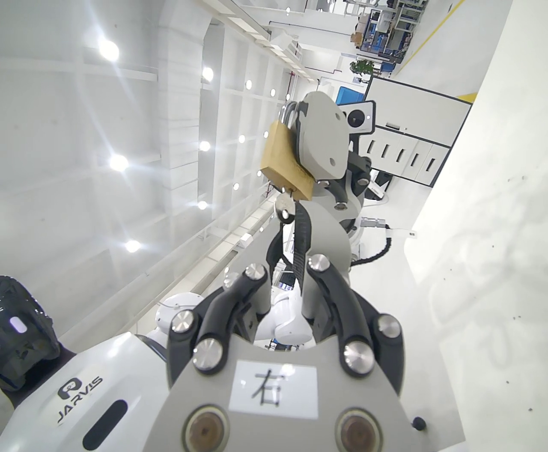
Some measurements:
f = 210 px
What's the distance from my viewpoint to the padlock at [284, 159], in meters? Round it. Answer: 0.12 meters
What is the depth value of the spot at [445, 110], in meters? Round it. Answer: 1.32 meters
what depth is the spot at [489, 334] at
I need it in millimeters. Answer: 205 millimeters
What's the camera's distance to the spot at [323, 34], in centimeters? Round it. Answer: 445 centimeters
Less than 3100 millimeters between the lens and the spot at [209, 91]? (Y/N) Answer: N
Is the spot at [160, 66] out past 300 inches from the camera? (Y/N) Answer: N
